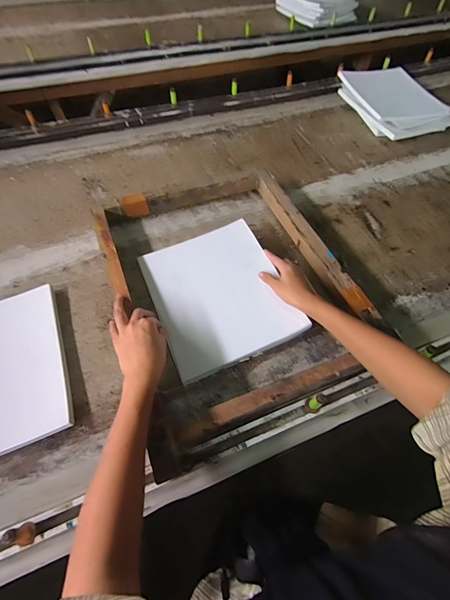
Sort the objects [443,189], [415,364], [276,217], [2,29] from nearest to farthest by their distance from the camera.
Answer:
[415,364], [276,217], [443,189], [2,29]

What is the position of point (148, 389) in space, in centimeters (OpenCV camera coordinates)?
(-9.6, 11.2, 39.2)

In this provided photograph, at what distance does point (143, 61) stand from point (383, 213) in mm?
981

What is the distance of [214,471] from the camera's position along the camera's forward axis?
440 mm

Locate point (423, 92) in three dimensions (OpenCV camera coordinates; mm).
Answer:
(588, -615, 928)

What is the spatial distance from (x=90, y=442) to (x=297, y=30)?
1.534m

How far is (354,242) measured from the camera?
673mm

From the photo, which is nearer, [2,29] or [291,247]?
[291,247]

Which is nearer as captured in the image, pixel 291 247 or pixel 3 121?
pixel 291 247

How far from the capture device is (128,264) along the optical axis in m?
0.627

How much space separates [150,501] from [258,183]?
0.645 metres

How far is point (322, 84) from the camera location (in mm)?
1025

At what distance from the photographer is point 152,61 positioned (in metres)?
1.103

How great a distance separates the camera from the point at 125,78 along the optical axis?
111.4 centimetres

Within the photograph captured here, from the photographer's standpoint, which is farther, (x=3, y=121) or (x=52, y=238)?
(x=3, y=121)

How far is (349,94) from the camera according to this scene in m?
0.973

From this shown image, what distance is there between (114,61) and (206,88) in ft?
1.356

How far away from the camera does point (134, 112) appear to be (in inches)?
34.46

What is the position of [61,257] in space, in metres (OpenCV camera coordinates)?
(-0.330, -0.086, 0.635)

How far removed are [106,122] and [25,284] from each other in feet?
1.757

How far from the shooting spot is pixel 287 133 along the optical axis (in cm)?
90.3

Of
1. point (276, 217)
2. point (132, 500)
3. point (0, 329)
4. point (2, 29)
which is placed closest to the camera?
point (132, 500)

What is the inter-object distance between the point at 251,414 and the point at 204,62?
1233 mm
